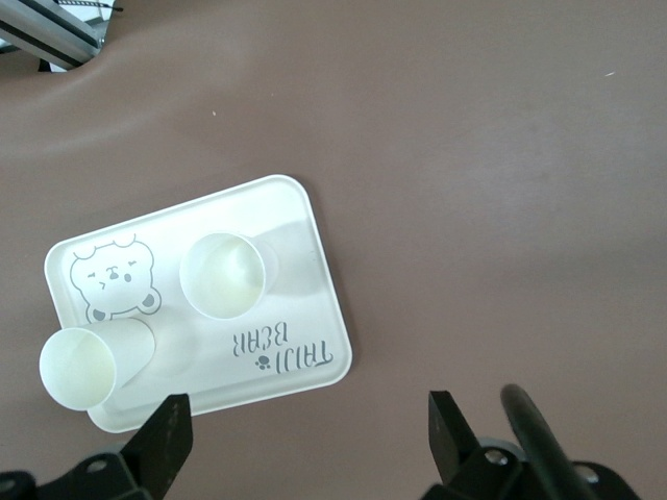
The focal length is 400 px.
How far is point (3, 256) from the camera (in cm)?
46.1
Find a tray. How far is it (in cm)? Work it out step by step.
Position in the image: (288, 346)
Opposite edges: (169, 209), (225, 407)
Apparent size = sqrt((225 - 169)^2 + (407 - 209)^2) = 206 px
Physical size ≈ 22.2 cm
Depth = focal length * physical size / apparent size = 400 * 22.2 / 206 = 43.1 cm
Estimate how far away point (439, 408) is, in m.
0.132
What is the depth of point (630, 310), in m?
0.381
